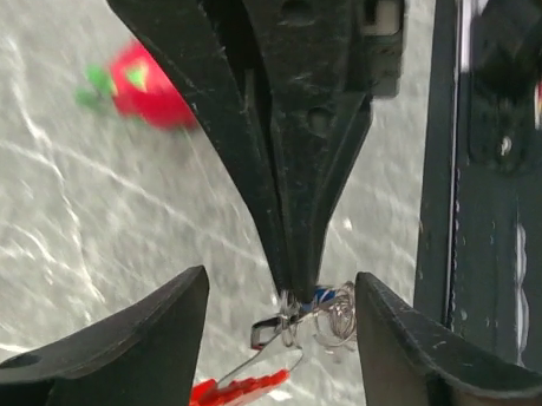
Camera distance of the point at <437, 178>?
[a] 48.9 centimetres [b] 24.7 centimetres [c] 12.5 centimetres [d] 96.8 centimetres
[a] 48.9 centimetres

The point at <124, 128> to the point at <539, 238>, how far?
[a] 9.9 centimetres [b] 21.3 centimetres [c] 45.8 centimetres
[c] 45.8 centimetres

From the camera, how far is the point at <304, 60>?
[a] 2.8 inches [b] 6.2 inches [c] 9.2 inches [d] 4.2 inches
[d] 4.2 inches

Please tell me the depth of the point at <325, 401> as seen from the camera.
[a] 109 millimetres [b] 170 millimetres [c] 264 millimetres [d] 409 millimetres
[d] 409 millimetres

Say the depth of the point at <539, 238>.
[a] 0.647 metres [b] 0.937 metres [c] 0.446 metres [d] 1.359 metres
[c] 0.446 metres

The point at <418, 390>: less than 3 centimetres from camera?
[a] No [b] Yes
[a] No

